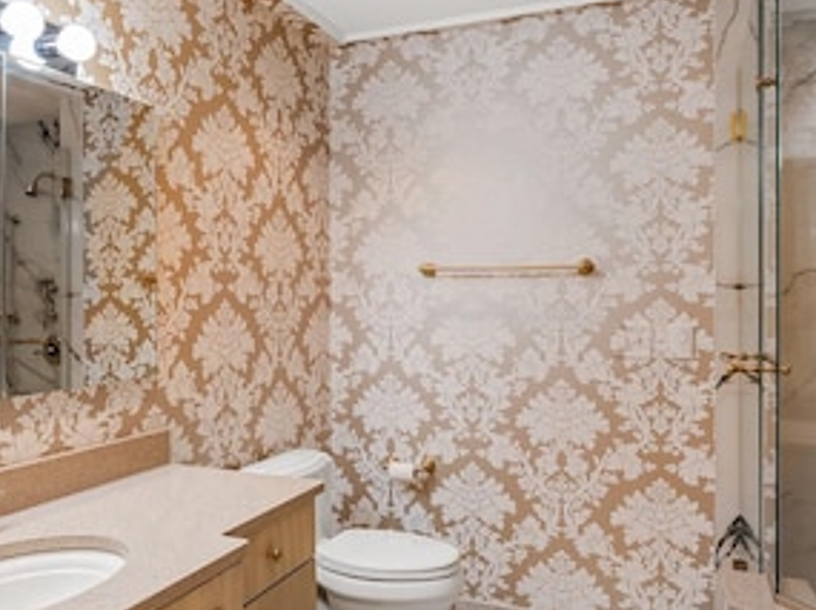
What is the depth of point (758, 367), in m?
2.447
